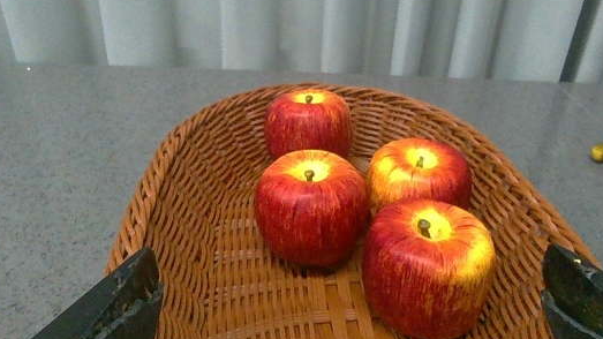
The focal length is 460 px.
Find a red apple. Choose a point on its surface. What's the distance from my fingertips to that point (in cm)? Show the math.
Where the fingertips would meet: pixel (341, 252), depth: about 10.2 cm
Red apple: pixel (428, 253), depth: about 22.1 cm
Forward = object depth - fingertip depth = 22.1 - 10.2 = 11.9 cm
Right of the fingertips: about 5.2 cm
Down from the fingertips: about 2.5 cm
Straight-line distance = sqrt(forward^2 + right^2 + down^2) = sqrt(11.9^2 + 5.2^2 + 2.5^2) = 13.2 cm
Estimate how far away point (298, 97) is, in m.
0.363
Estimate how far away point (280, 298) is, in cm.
27.2
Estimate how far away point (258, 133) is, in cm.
40.3
